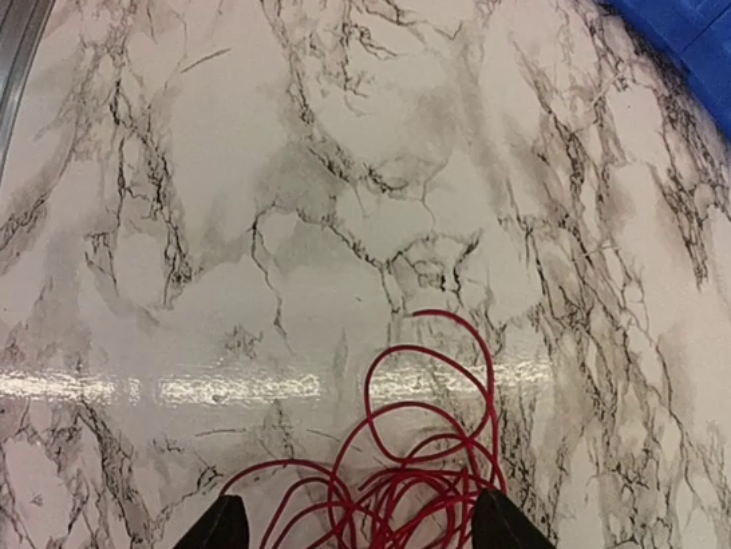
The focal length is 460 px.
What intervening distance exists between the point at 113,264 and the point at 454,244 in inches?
6.18

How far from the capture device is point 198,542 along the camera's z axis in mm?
69

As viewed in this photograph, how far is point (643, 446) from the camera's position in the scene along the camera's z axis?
187mm

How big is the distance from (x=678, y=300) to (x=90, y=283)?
0.961 feet

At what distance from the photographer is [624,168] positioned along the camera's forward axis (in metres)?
0.218

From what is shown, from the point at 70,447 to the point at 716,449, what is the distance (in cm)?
32.9

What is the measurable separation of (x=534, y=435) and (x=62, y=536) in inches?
8.96

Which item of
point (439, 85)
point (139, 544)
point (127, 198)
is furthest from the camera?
point (439, 85)

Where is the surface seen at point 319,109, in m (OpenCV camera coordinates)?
(-0.022, -0.080, 0.214)

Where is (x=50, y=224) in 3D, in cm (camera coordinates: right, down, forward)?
(-15.9, -2.6, 19.5)

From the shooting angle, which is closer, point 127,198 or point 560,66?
point 127,198

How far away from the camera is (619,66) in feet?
0.769

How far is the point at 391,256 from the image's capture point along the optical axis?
200 millimetres

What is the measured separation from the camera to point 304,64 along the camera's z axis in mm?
220

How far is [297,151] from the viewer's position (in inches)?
8.21

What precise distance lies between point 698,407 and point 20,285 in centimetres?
35.4

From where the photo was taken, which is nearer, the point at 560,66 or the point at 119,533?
the point at 119,533

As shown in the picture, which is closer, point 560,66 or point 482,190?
point 482,190

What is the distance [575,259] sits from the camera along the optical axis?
0.673 ft

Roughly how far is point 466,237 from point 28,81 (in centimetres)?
27.0

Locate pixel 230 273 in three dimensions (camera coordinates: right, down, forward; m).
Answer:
(-0.058, 0.000, 0.195)

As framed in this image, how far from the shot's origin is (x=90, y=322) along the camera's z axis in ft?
0.610

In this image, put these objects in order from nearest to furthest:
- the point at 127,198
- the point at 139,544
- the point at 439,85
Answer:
the point at 139,544 < the point at 127,198 < the point at 439,85
